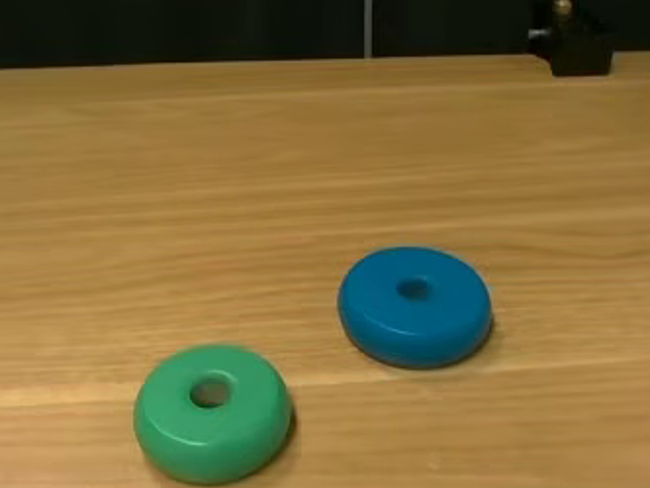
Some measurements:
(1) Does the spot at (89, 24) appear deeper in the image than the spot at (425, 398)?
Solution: yes
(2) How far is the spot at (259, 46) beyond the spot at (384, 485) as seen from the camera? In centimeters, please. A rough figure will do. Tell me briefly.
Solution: By about 39 centimeters.
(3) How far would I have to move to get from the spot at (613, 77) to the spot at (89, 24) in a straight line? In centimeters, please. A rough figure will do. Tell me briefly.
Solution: 43 centimeters
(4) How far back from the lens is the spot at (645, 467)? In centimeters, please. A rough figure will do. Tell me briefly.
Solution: It's about 29 centimeters away.
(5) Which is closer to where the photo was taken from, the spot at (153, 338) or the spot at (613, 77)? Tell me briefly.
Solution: That would be the spot at (153, 338).
